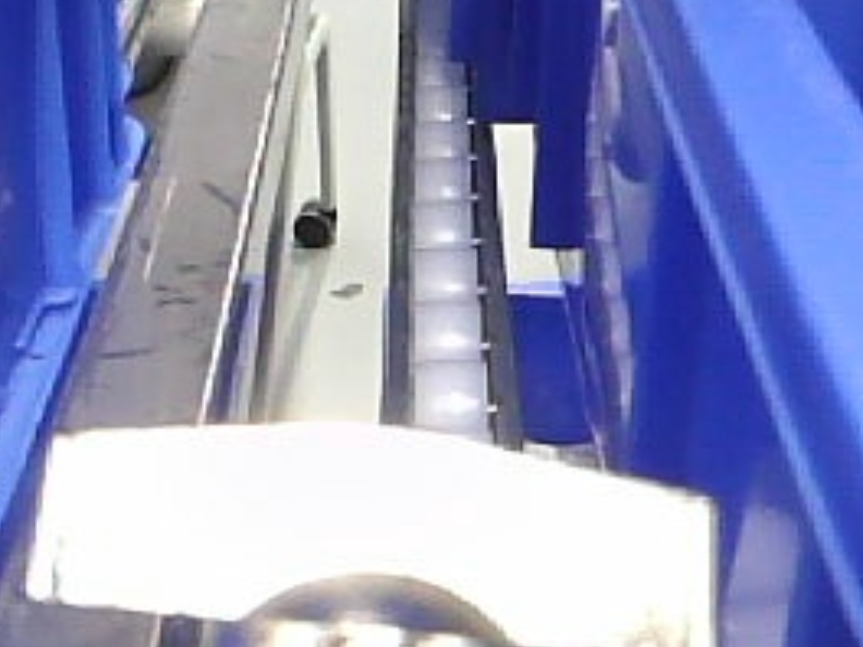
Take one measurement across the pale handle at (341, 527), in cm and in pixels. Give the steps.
Actual size ≈ 4.8 cm
Edges: (40, 498), (713, 563)
Size in pixels = √((713 - 40)² + (563 - 498)²) = 676 px
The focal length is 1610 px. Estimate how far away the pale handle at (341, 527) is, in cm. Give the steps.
Distance = focal length × actual size / size in pixels = 1610 × 4.8 / 676 = 11.4 cm
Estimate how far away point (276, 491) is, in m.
0.113
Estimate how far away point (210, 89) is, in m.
0.563
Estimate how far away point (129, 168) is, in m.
0.543
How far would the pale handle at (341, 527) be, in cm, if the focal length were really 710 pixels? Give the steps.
Distance = focal length × actual size / size in pixels = 710 × 4.8 / 676 = 5.0 cm
